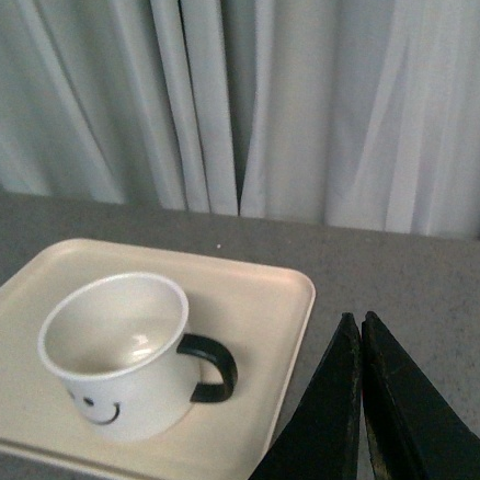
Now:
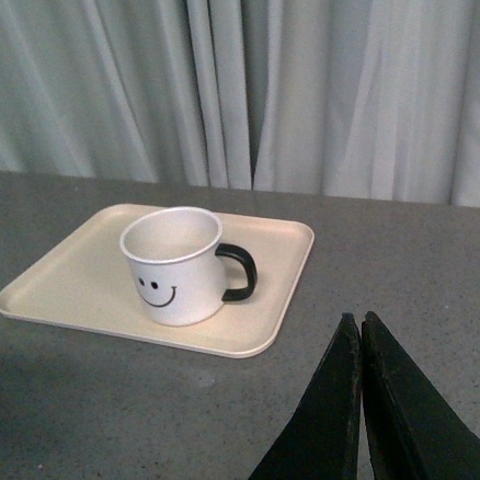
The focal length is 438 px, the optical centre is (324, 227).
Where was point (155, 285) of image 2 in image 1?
[90, 402]
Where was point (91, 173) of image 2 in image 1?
[44, 189]
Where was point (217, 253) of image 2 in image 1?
[180, 351]
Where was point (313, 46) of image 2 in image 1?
[316, 42]
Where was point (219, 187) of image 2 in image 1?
[198, 212]
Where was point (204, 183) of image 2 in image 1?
[180, 206]
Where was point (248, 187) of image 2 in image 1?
[233, 213]
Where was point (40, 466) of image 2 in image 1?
out of view
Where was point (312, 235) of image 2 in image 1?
[313, 289]
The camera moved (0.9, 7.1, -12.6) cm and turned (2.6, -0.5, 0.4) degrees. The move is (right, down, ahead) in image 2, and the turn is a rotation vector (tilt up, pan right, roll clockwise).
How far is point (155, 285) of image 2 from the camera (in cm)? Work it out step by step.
Match in image 1: (90, 402)
Lens distortion: small
With the camera's turn undone = (90, 402) rotated by (-2.6, 0.5, -0.4) degrees = (92, 426)
Parallax in y = 426 - 285 = 141 px
Pixels from centre = 426 - 227 = 199 px
Depth = (focal length * move down - pixels from centre * move ahead) / parallax = (438 * 7.1 - 199 * (-12.6)) / 141 = (3109.8 - (-2507.4)) / 141 = 5617.2 / 141 = 39.8 cm
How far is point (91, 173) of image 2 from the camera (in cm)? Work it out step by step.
Match in image 1: (44, 189)
Lens distortion: small
With the camera's turn undone = (44, 189) rotated by (-2.6, 0.5, -0.4) degrees = (50, 211)
Parallax in x = 50 - 91 = -41 px
Pixels from centre = 50 - 324 = -274 px
Depth = (focal length * move right - pixels from centre * move ahead) / parallax = (438 * 0.9 - (-274) * (-12.6)) / (-41) = (394.2 - 3452.4) / (-41) = -3058.2 / (-41) = 74.6 cm
